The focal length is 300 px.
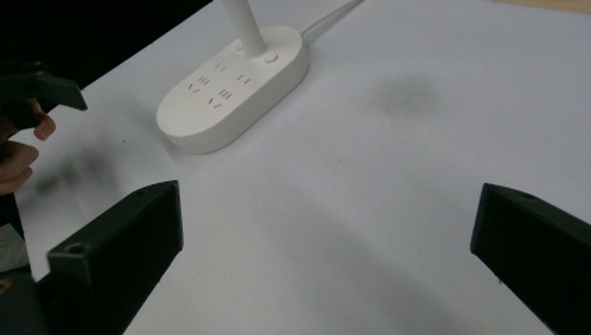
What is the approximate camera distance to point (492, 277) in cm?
17.7

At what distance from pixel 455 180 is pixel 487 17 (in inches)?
8.13

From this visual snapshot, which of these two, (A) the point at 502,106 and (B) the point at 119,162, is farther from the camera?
(B) the point at 119,162

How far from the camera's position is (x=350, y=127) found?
0.900 feet

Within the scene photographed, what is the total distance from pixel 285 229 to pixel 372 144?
10.2 cm

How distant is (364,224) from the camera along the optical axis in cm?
21.8

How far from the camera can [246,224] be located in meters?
0.245

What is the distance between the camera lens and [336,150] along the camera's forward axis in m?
0.264

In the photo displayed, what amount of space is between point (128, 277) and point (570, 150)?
0.887 ft

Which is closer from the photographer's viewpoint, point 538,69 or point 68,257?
point 68,257

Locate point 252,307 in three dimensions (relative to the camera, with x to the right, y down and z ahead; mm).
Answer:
(-29, 95, 205)

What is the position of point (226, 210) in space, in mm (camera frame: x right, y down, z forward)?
(-58, 36, 258)

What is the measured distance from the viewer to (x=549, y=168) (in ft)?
0.672

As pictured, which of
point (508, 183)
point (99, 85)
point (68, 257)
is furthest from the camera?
point (99, 85)

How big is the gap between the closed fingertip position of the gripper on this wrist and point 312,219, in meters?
0.124

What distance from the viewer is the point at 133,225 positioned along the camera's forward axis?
0.071 metres

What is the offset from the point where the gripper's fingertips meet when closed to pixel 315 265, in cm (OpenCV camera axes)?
(0.6, 6.2, 9.8)

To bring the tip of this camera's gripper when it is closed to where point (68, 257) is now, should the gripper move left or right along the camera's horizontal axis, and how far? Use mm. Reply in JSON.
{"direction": "left", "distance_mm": 52}

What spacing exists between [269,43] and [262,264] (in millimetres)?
236

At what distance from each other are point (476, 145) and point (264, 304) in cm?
19.4

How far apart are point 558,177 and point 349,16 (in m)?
0.290

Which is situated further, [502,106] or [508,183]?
[502,106]

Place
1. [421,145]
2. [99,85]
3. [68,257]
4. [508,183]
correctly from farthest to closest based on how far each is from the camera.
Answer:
[99,85] > [421,145] > [508,183] > [68,257]

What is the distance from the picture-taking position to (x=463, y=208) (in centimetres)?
20.5

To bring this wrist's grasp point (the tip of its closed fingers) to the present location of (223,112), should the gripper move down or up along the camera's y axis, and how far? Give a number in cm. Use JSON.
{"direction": "up", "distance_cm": 5.8}

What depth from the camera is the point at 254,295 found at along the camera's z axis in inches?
8.27

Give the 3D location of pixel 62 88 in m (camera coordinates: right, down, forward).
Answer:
(-0.200, -0.067, 0.258)
